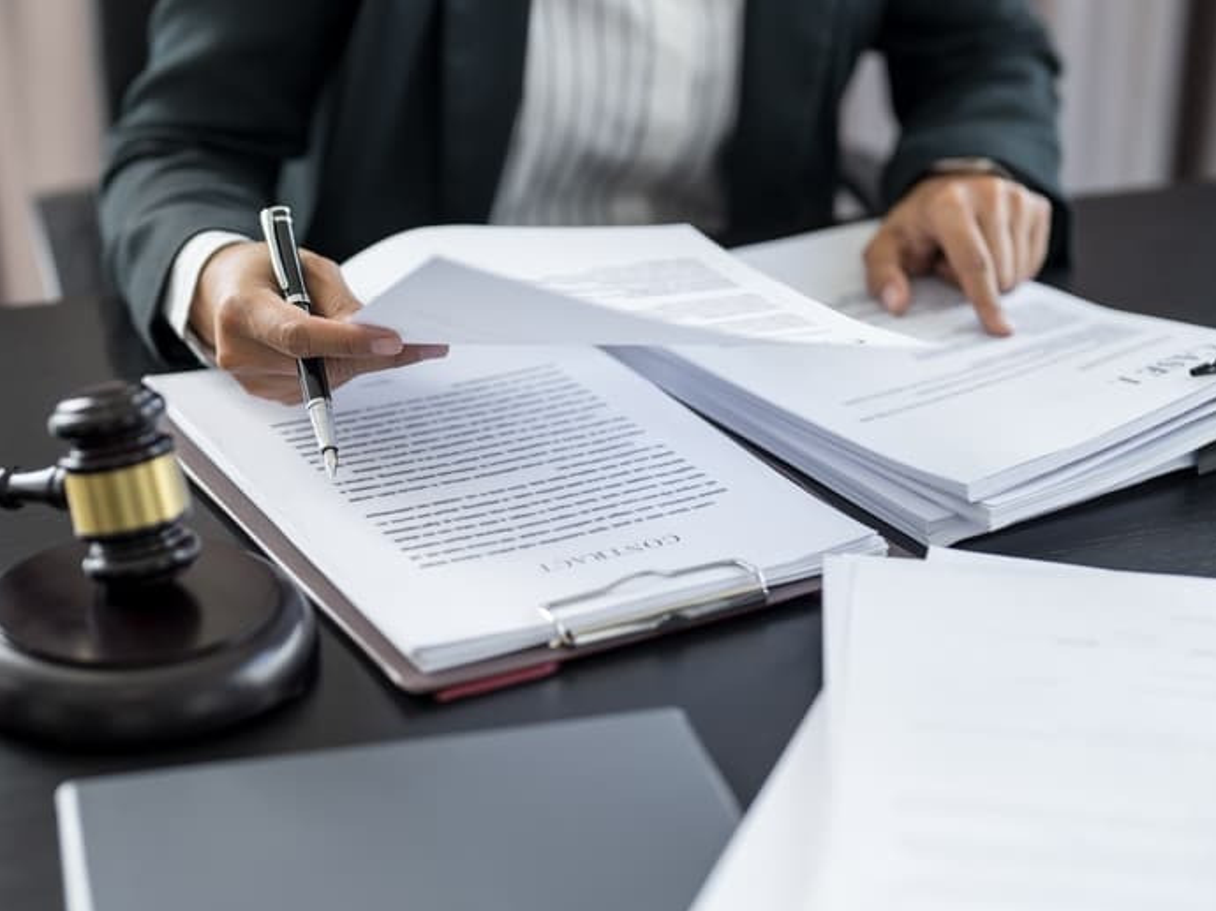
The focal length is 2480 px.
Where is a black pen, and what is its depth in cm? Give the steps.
Location: (302, 300)
Endpoints: (277, 205), (333, 476)
Size in pixels = √((333 − 277)² + (476 − 205)²) = 277 px
Actual size ≈ 11.7 cm
Distance from the camera = focal length × actual size / size in pixels = 2480 × 11.7 / 277 = 104.8 cm
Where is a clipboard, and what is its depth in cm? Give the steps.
Location: (519, 661)
Endpoints: (196, 487), (809, 592)
Size in pixels = √((809 − 196)² + (592 − 487)²) = 622 px
Actual size ≈ 21.9 cm
Distance from the camera = focal length × actual size / size in pixels = 2480 × 21.9 / 622 = 87.3 cm
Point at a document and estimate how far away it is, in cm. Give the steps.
Location: (513, 496)
Endpoints: (175, 422), (883, 543)
Size in pixels = √((883 − 175)² + (543 − 422)²) = 718 px
Actual size ≈ 27.5 cm
Distance from the camera = focal length × actual size / size in pixels = 2480 × 27.5 / 718 = 95.0 cm
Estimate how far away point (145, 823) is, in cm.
75.7
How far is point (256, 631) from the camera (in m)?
0.828
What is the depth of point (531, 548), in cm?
90.8
